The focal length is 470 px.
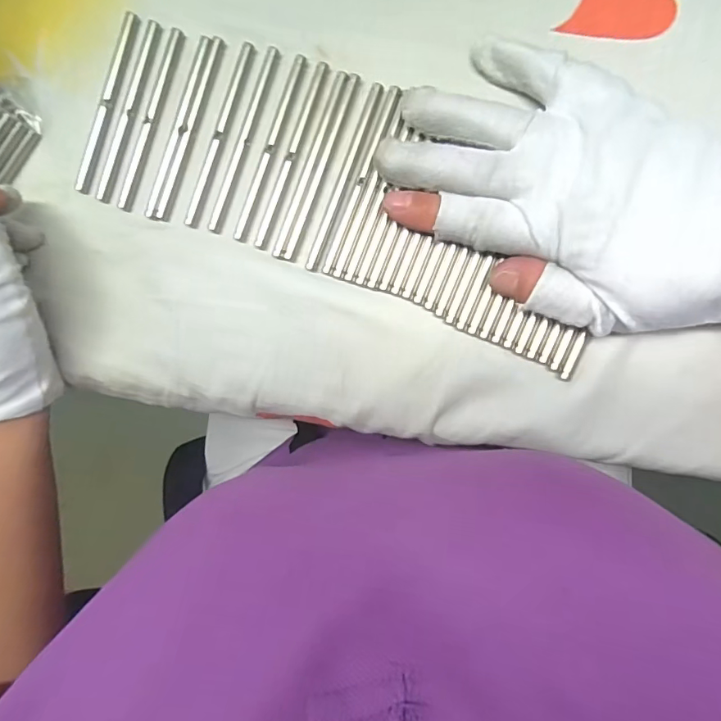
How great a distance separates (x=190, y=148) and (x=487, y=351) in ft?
0.591

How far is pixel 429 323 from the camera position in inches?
8.92

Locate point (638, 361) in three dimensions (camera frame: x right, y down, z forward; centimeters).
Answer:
(12.7, 0.1, 21.3)

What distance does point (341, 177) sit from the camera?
0.229m

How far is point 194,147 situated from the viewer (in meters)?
0.238

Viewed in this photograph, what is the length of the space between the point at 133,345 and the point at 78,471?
0.978m

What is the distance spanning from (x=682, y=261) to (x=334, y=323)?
146 mm

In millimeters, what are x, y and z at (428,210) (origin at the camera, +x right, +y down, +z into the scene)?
(30, -66, 206)

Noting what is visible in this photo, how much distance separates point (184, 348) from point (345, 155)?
12.8cm

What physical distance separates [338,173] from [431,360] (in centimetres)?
10.2

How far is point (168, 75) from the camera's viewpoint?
0.236 meters

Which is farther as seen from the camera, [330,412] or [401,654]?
[330,412]

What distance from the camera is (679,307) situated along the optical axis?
0.594 feet

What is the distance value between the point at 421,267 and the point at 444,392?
0.061 m

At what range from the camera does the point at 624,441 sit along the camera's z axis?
0.720 feet

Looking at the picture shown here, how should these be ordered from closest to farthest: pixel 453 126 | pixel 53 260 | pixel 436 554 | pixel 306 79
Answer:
1. pixel 436 554
2. pixel 453 126
3. pixel 306 79
4. pixel 53 260

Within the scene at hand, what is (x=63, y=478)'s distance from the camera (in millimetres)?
1026

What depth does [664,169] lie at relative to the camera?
175 millimetres

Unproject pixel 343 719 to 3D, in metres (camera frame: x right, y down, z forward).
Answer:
(-0.005, 0.102, 0.133)

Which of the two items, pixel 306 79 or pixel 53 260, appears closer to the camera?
pixel 306 79

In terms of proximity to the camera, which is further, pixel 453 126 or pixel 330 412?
pixel 330 412

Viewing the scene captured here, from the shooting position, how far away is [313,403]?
0.241m

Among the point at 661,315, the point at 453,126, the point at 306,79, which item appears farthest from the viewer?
the point at 306,79
